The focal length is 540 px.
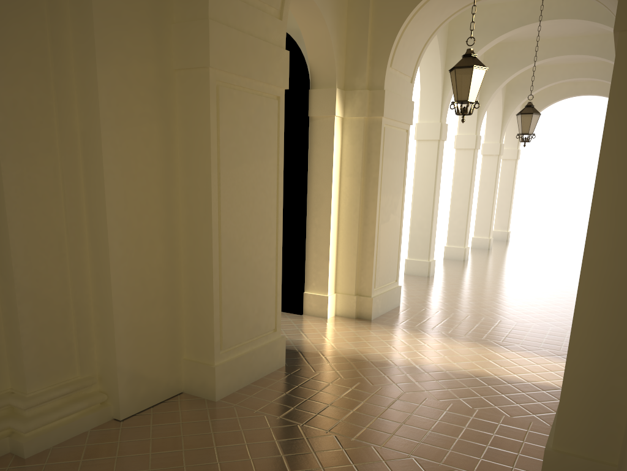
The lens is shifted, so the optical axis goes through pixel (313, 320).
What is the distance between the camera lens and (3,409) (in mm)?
5051

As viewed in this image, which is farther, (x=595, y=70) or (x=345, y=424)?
(x=595, y=70)

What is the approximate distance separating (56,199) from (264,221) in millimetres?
2416

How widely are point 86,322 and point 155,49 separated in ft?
9.19

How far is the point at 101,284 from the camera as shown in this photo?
17.5ft

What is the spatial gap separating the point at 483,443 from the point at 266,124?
4311 mm

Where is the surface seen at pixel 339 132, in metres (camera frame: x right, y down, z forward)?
(0.46, -3.30, 9.38)

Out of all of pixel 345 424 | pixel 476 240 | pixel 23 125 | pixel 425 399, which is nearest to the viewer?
pixel 23 125

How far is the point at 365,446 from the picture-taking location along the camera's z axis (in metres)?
5.30

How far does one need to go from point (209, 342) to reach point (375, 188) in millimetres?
4809

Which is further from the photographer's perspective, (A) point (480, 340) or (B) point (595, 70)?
(B) point (595, 70)

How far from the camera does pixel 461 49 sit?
43.1 feet

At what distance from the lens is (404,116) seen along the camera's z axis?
9.92 meters

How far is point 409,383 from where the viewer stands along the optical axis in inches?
274

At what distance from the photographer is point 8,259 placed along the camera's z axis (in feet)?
15.5

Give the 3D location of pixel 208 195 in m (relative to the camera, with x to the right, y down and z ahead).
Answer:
(-1.12, -1.34, 5.70)

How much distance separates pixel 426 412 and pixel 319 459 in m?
1.66

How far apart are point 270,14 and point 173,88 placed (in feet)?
4.97

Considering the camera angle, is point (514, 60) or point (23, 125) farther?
point (514, 60)

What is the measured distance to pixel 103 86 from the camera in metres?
4.85

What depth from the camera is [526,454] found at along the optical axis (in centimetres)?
523

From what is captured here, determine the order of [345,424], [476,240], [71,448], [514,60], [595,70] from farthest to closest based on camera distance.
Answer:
[476,240]
[595,70]
[514,60]
[345,424]
[71,448]

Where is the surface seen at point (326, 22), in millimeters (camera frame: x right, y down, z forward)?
(198, -4686, 8440)
